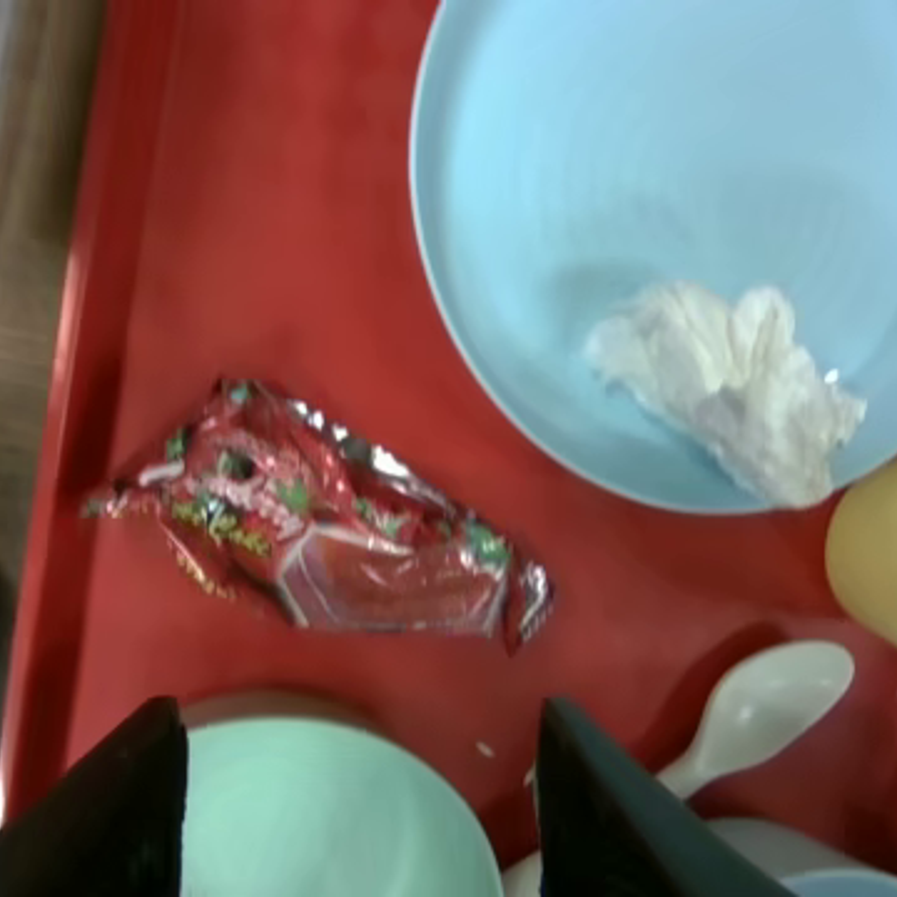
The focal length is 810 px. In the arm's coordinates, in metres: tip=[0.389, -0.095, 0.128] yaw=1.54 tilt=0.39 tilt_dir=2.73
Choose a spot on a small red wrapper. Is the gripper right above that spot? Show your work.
Small red wrapper: at (312, 534)
Spot straight below the gripper: (296, 540)
Gap right in the picture: about 0.004 m
Gap up in the picture: about 0.002 m
Picture right, in the arm's axes = (cos(yaw), sin(yaw)) = (cos(1.54), sin(1.54)) = (0.031, 1.000)
Picture up, in the arm's axes = (-sin(yaw), cos(yaw)) = (-1.000, 0.031)
Move = gap right * picture right + gap up * picture up = 0.004 * (0.031, 1.000) + 0.002 * (-1.000, 0.031) = (-0.002, 0.004) m
New position = tip + move = (0.389, -0.095) + (-0.002, 0.004) = (0.387, -0.091) m
Distance to move = sqrt((-0.002)^2 + 0.004^2) = 0.004 m
Lined up (within 0.02 m)? 0.004 < 0.02, so yes
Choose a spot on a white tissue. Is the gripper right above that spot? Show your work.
White tissue: at (706, 360)
Spot straight below the gripper: (296, 540)
Gap right in the picture: about 0.103 m
Gap up in the picture: about 0.047 m
Picture right, in the arm's axes = (cos(yaw), sin(yaw)) = (cos(1.54), sin(1.54)) = (0.031, 1.000)
Picture up, in the arm's axes = (-sin(yaw), cos(yaw)) = (-1.000, 0.031)
Move = gap right * picture right + gap up * picture up = 0.103 * (0.031, 1.000) + 0.047 * (-1.000, 0.031) = (-0.044, 0.104) m
New position = tip + move = (0.389, -0.095) + (-0.044, 0.104) = (0.345, 0.009) m
Distance to move = sqrt((-0.044)^2 + 0.104^2) = 0.113 m
Lined up (within 0.02 m)? 0.113 >= 0.02, so no
